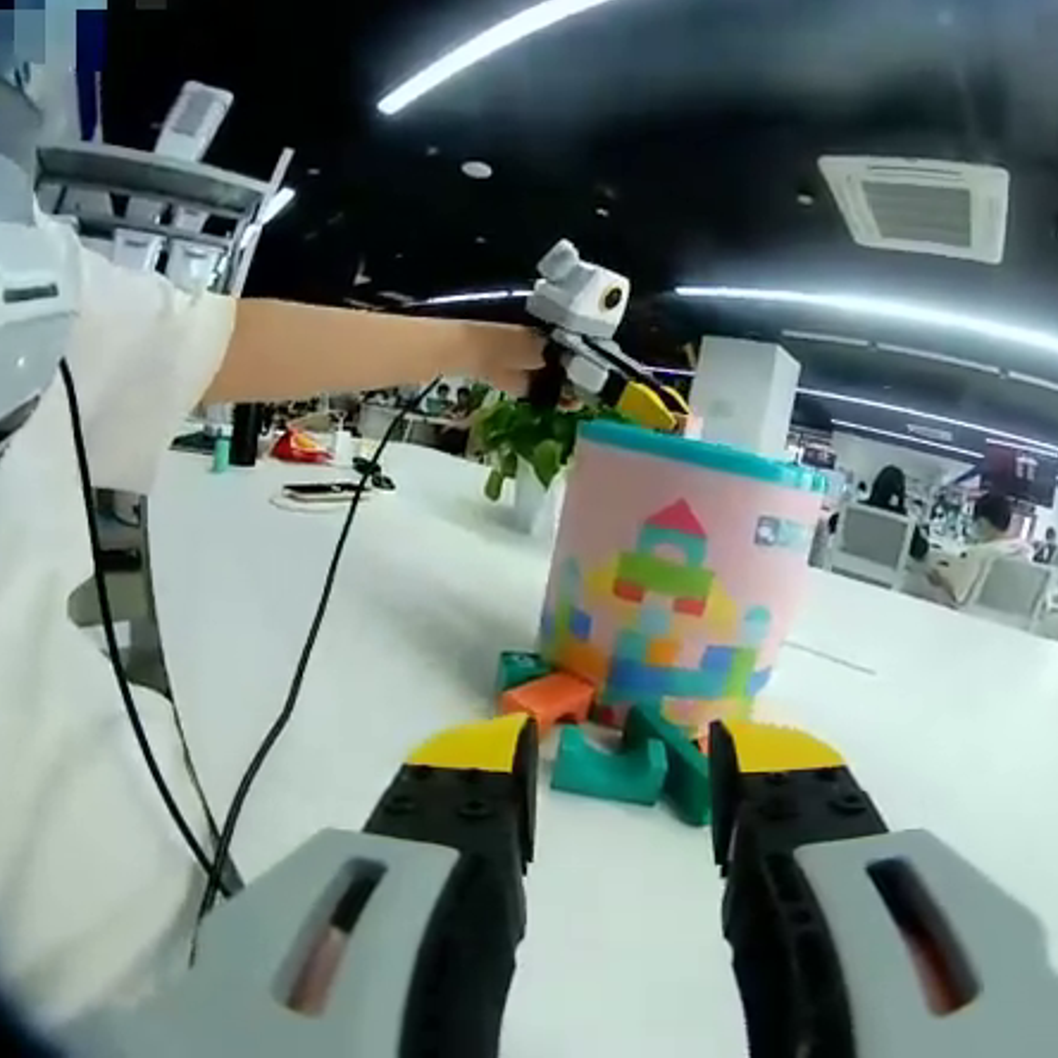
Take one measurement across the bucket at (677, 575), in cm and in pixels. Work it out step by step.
Actual span ≈ 17.9 cm
Edges: (554, 561), (797, 610)
Apparent span = √((797 − 554)² + (610 − 561)²) = 248 px
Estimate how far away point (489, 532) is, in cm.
81.3
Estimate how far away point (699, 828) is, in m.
0.227
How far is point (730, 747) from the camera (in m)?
0.094
